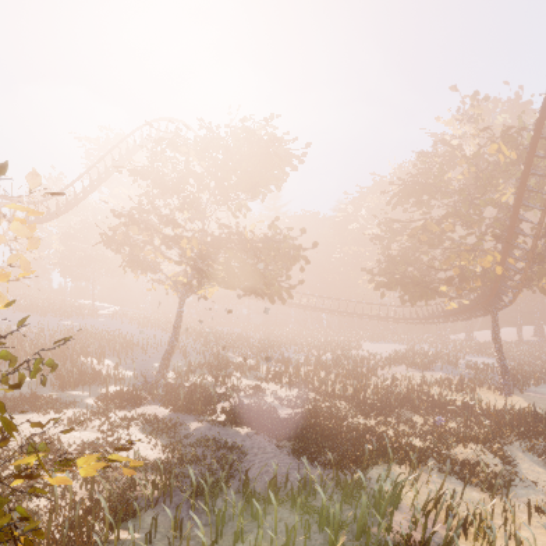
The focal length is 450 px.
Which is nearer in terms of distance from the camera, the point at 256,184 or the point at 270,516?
the point at 270,516

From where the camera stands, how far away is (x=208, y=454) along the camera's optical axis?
1494 centimetres

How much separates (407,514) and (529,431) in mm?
11193

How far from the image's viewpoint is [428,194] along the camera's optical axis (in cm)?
3304

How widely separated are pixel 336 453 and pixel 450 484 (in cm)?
411

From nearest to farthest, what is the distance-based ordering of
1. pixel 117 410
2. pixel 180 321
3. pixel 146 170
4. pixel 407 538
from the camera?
pixel 407 538 → pixel 117 410 → pixel 146 170 → pixel 180 321

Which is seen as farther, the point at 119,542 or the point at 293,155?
the point at 293,155

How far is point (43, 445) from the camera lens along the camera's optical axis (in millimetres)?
3868

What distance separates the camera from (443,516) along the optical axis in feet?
42.1

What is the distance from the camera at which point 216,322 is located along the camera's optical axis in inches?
2845

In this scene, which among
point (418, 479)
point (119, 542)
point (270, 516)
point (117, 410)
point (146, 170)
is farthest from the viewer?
point (146, 170)

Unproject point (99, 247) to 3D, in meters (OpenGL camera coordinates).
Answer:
(-20.70, 2.79, -52.73)

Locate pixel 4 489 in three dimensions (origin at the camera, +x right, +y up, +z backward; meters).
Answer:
(-6.91, -5.57, -10.46)

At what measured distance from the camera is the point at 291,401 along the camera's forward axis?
2507cm

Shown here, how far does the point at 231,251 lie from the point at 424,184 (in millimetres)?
16820

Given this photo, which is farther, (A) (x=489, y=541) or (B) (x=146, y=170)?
(B) (x=146, y=170)

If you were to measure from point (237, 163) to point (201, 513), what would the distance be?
1803cm

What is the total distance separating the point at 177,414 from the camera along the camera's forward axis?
19964 mm

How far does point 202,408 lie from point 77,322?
1119 inches

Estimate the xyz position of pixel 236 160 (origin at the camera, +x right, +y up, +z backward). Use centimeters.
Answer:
(-205, 577, -2467)

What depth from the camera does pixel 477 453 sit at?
17.7 m

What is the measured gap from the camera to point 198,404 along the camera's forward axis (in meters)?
20.8

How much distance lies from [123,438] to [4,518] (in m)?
15.2
